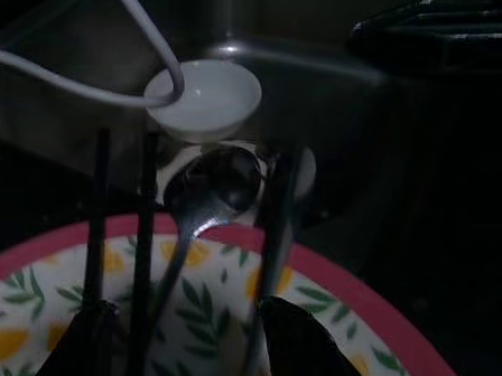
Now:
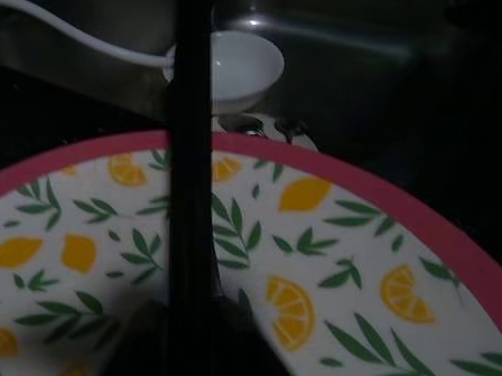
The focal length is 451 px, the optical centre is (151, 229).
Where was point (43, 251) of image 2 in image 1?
[29, 342]
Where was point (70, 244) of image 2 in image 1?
[53, 334]
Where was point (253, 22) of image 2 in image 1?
[231, 49]
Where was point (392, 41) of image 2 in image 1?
[366, 66]
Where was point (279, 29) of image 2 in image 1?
[257, 54]
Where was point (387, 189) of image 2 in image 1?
[343, 276]
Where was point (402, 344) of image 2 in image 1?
out of view
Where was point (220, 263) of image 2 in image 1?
[192, 352]
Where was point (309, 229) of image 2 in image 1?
hidden
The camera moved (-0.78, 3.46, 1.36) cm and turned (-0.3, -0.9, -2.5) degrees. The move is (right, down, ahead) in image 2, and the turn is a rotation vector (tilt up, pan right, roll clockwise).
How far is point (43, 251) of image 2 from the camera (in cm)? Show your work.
Match in image 1: (29, 342)
Lens distortion: small
Without the rotation = (29, 342) rotated by (0.3, 0.9, 2.5) degrees = (32, 334)
Disparity in y = 334 − 251 = 83 px
Pixels from centre = 334 − 229 = 105 px
Depth = (focal length × move down − pixels from centre × move ahead) / disparity = (451 × 3.46 − 105 × 1.36) / 83 = (1560.46 − 142.8) / 83 = 1417.66 / 83 = 17.1 cm
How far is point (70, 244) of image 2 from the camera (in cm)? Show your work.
Match in image 1: (53, 334)
Lens distortion: small
Without the rotation = (53, 334) rotated by (0.3, 0.9, 2.5) degrees = (56, 327)
Disparity in y = 327 − 244 = 83 px
Pixels from centre = 327 − 229 = 98 px
Depth = (focal length × move down − pixels from centre × move ahead) / disparity = (451 × 3.46 − 98 × 1.36) / 83 = (1560.46 − 133.28) / 83 = 1427.18 / 83 = 17.2 cm
